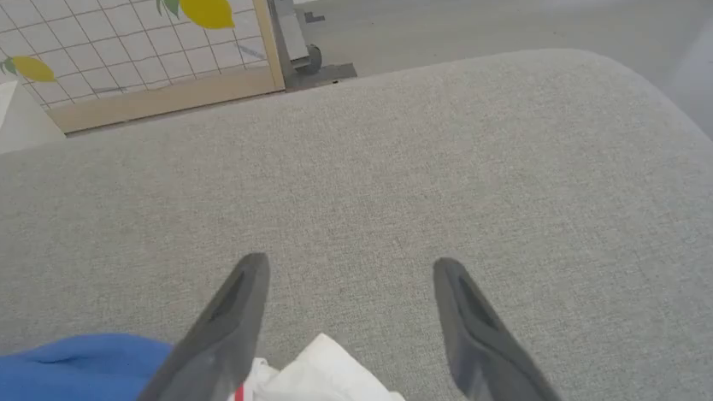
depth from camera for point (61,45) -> In this image, the depth of point (61,45) is roughly 0.709m.
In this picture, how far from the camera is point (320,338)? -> The camera sees point (320,338) at a depth of 0.201m.
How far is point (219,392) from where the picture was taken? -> Point (219,392) appears at a camera distance of 0.073m.
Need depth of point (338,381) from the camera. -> The depth of point (338,381) is 0.182m.
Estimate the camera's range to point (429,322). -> The camera depth at point (429,322) is 0.216m.
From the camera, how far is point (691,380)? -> The estimated depth of point (691,380) from the camera is 0.205m.
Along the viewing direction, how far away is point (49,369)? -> Point (49,369) sits 0.193m from the camera.
